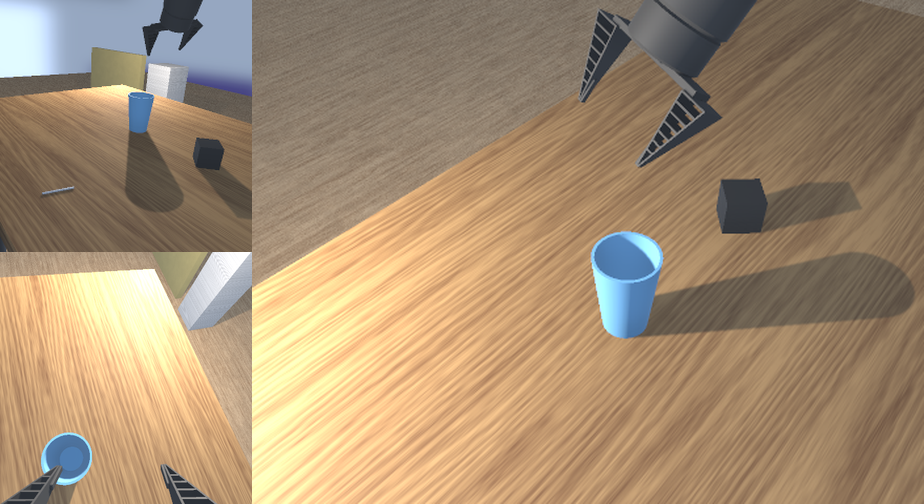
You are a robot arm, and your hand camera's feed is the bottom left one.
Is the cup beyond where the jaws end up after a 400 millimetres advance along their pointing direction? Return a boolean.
false
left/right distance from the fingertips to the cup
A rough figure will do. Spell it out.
left by eighty-nine millimetres
